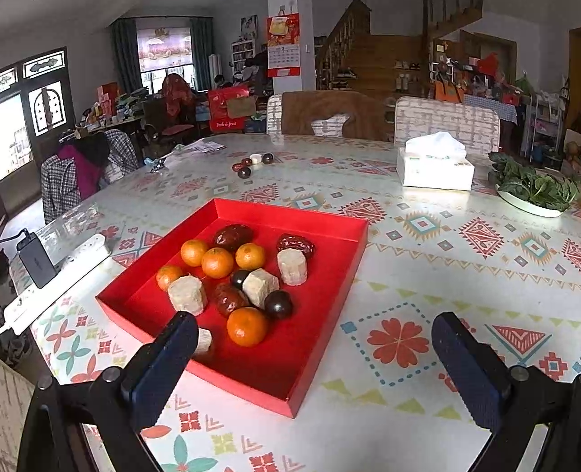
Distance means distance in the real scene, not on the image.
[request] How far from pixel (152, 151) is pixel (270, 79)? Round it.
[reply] 6 feet
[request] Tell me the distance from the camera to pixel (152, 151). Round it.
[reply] 11 feet
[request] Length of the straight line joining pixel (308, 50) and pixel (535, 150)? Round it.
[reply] 11 feet
